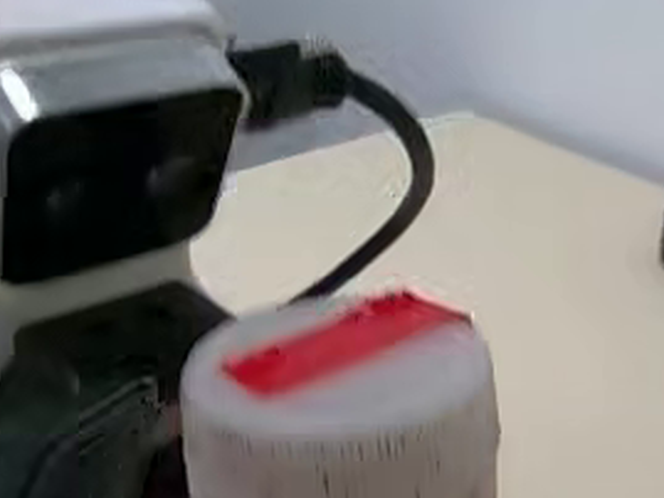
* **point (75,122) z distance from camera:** 5.7 in
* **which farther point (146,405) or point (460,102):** point (460,102)
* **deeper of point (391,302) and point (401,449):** point (391,302)
